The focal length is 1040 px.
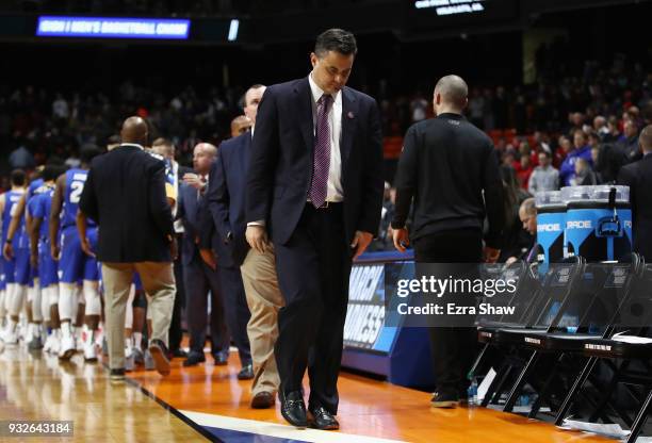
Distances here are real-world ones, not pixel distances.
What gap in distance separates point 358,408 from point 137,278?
362 centimetres

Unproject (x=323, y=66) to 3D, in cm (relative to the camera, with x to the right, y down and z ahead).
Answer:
(-1, -82, 547)

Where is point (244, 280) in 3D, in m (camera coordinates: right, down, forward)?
(-0.54, 0.39, 6.87)

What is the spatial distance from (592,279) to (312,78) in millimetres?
1945

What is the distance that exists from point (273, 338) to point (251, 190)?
149 cm

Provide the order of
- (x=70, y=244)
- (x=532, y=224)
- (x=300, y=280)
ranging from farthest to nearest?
(x=70, y=244) > (x=532, y=224) > (x=300, y=280)

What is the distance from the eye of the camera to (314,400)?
224 inches

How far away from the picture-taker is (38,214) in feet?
37.3

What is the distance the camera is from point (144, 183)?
27.8 ft

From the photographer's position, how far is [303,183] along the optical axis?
5.50m

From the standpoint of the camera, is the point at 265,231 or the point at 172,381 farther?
the point at 172,381

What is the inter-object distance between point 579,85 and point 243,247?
16251mm

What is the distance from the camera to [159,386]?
808 centimetres

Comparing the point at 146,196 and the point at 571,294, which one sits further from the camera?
the point at 146,196

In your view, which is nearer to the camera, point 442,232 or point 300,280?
point 300,280

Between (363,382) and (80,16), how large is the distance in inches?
788

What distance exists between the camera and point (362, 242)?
5.64 m

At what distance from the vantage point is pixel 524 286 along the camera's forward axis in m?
6.63

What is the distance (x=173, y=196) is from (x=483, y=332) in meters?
3.97

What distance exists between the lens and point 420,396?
23.6 ft

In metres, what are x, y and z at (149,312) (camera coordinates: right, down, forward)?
(-1.54, 0.79, 9.02)

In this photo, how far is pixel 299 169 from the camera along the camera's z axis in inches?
218

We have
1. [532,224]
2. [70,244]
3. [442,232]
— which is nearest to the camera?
[442,232]
